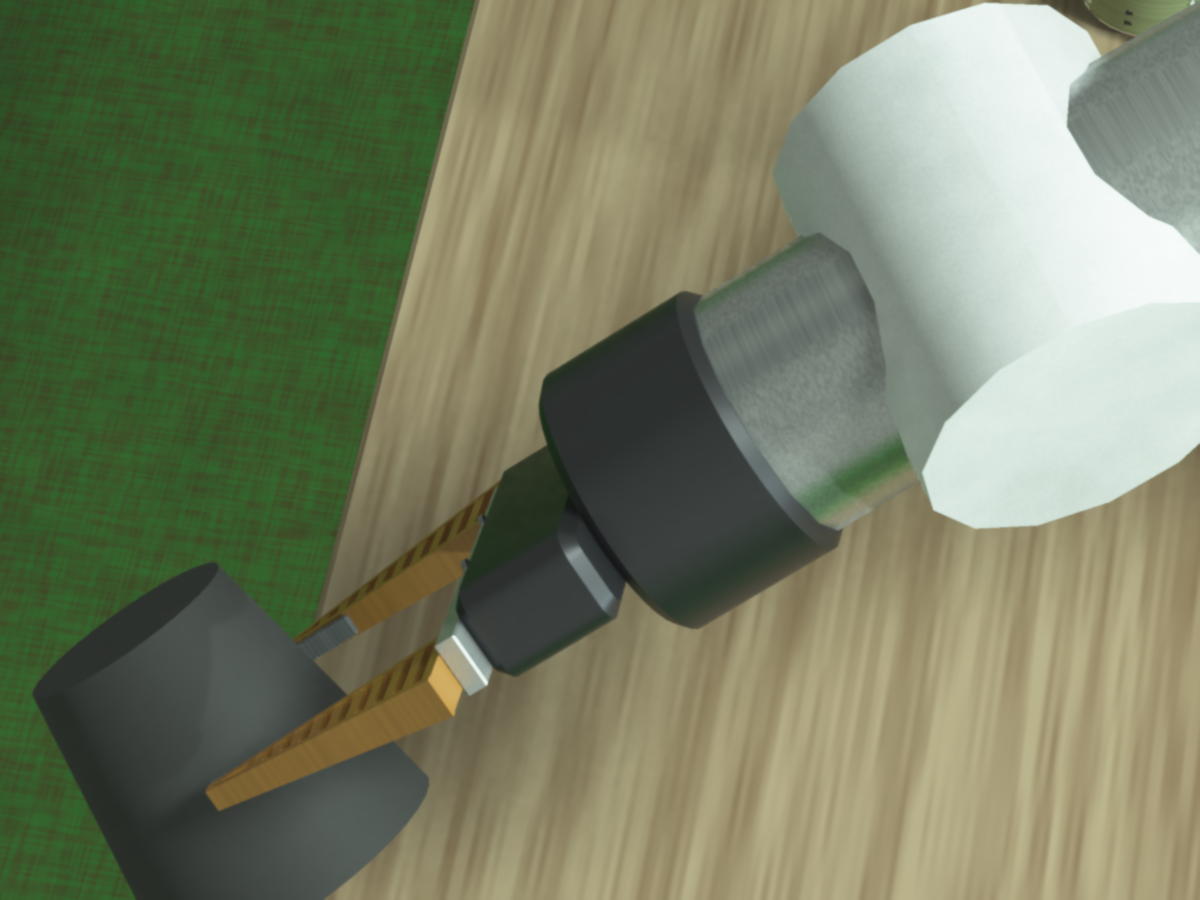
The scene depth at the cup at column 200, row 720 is ninety-eight centimetres.
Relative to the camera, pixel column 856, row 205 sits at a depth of ninety-four centimetres.
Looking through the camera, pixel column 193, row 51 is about two hundred fifty-one centimetres away.
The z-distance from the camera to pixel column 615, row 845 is one hundred sixteen centimetres.
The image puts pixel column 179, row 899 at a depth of ninety-nine centimetres.
